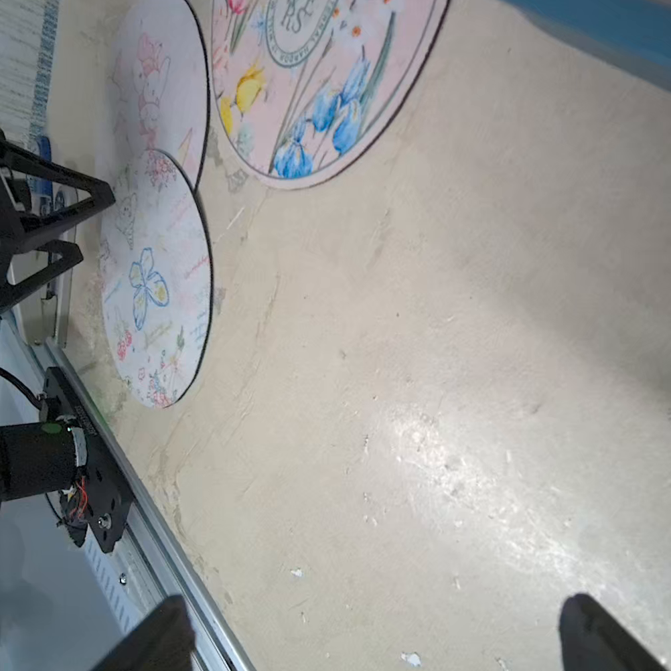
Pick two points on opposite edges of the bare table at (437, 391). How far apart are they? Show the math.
Physical span ≈ 34.6 cm
Edges: (241, 643), (670, 94)
Span in pixels = √((670 - 241)² + (643 - 94)²) = 697 px
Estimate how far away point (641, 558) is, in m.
0.15
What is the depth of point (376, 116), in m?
0.21
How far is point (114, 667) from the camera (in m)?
0.07
